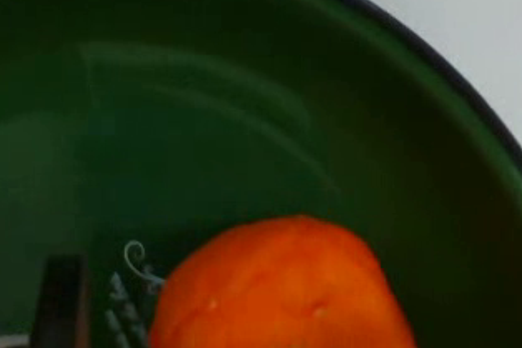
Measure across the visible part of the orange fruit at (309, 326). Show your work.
Physical size ~ 5.6 cm
Opposite edges: (148, 344), (404, 317)
Apparent size = sqrt((404 - 148)**2 + (344 - 317)**2) = 257 px
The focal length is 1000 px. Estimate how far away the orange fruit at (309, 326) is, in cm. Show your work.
Distance = focal length * physical size / apparent size = 1000 * 5.6 / 257 = 21.8 cm
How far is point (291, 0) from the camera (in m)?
0.224
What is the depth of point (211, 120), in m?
0.247
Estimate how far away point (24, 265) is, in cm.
24.7
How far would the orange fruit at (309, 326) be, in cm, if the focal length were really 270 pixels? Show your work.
Distance = focal length * physical size / apparent size = 270 * 5.6 / 257 = 5.9 cm
